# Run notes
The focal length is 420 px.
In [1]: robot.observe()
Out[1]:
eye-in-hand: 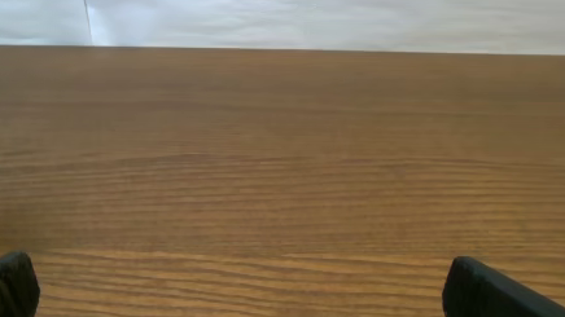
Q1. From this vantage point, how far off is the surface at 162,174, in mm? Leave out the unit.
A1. 379

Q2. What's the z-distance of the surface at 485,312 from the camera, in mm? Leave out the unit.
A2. 86

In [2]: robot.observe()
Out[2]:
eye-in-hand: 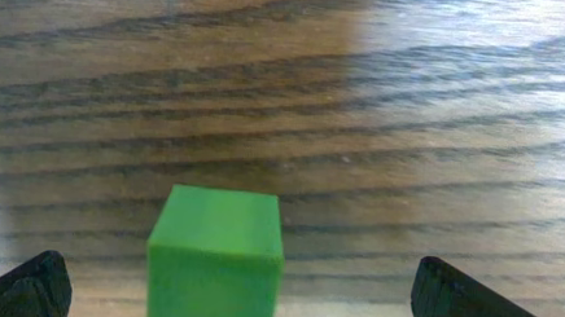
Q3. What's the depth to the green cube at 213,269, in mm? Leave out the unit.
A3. 81

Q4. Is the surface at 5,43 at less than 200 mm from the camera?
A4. yep

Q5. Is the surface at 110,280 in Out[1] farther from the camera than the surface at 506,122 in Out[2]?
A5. yep

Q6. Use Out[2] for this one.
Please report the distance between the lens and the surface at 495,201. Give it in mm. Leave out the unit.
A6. 107

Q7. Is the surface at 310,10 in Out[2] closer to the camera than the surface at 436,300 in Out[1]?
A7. yep

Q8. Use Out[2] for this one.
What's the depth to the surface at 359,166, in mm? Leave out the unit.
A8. 102

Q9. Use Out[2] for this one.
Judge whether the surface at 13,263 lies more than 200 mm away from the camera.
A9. nope

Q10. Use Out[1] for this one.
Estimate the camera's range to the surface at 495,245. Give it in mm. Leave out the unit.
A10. 342

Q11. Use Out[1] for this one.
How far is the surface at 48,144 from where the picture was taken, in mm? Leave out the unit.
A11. 401

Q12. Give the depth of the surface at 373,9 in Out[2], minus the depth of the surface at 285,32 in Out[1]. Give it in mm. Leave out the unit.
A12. -509

